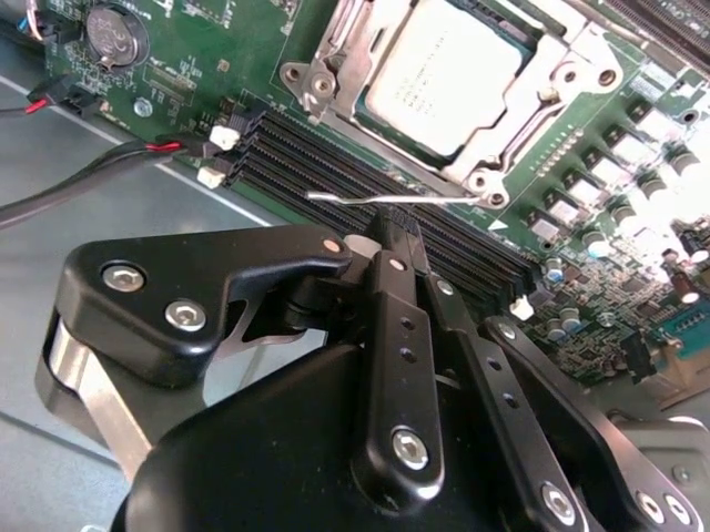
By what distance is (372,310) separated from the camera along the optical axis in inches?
3.87

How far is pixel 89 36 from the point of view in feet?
0.541

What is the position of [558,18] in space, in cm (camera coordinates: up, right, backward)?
(7.7, 6.4, -13.5)

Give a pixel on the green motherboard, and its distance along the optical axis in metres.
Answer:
[212,57], 0.167 metres

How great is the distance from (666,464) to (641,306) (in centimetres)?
6.7

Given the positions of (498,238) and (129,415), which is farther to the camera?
(498,238)

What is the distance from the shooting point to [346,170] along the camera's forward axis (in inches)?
7.13

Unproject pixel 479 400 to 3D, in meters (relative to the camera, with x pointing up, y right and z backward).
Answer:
(-0.026, 0.024, -0.083)

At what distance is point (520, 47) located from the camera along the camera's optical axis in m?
0.138

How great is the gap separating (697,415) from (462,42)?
17.7 cm

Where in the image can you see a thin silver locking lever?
[377,200]

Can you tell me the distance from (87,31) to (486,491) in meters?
0.205

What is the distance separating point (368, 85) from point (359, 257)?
0.067 m

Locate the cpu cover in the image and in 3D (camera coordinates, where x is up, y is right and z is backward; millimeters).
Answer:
[334, 57], at (72, -7, -152)

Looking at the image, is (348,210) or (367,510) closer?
(367,510)

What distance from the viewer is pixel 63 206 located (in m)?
0.158

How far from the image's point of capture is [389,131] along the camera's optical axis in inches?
6.59

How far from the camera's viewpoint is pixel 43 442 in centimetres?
11.0

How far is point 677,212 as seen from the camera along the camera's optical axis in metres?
0.167

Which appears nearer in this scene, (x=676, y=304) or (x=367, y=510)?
(x=367, y=510)
